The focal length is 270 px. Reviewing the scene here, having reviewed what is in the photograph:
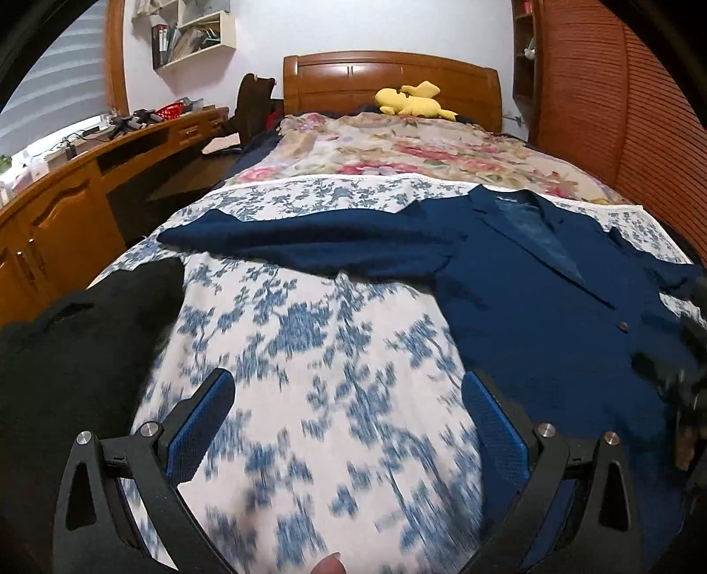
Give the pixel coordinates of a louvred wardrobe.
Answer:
[641,133]

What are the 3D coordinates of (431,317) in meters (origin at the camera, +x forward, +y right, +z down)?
(0.230, 0.075, 0.017)

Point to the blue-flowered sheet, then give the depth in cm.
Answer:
[309, 353], 20.9 cm

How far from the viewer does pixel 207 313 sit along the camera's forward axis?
244 millimetres

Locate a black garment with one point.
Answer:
(75, 353)

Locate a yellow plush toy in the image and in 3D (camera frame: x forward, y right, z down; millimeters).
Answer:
(411, 102), at (1163, 357, -1058)

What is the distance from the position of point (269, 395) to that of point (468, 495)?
0.148 metres

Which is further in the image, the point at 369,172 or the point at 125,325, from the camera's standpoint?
the point at 369,172

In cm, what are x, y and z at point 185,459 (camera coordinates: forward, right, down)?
(6.2, -4.9, 5.0)

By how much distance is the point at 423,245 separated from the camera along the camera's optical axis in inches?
11.00

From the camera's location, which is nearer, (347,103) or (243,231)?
(243,231)

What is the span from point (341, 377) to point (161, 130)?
1.308 meters

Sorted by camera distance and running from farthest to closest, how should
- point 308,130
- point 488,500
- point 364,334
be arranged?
1. point 308,130
2. point 364,334
3. point 488,500

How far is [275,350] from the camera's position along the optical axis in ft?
0.695

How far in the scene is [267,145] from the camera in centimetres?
89.1

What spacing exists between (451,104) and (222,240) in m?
1.647

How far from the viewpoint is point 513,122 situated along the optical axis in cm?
133.2

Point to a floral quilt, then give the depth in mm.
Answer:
(398, 146), 845 mm

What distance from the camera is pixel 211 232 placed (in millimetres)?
323

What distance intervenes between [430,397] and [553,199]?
2.060 ft

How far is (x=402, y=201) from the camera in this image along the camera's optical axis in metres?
0.423

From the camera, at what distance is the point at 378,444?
14.9cm

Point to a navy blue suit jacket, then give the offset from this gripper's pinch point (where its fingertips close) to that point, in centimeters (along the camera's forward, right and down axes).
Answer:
[544, 305], offset (8.5, 19.4, -2.8)
